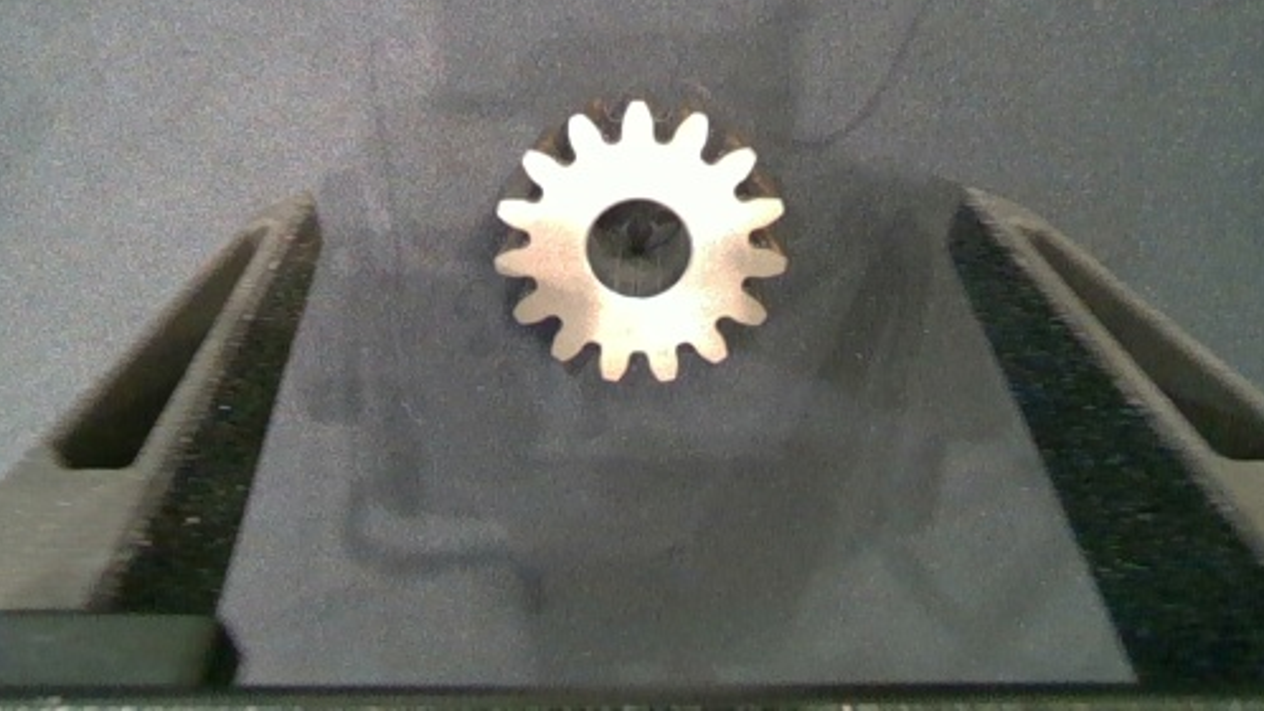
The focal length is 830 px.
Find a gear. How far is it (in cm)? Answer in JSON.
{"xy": [640, 181], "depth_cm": 12.2}
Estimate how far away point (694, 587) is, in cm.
16.4
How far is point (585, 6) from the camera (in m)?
0.132
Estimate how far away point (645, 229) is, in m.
0.135
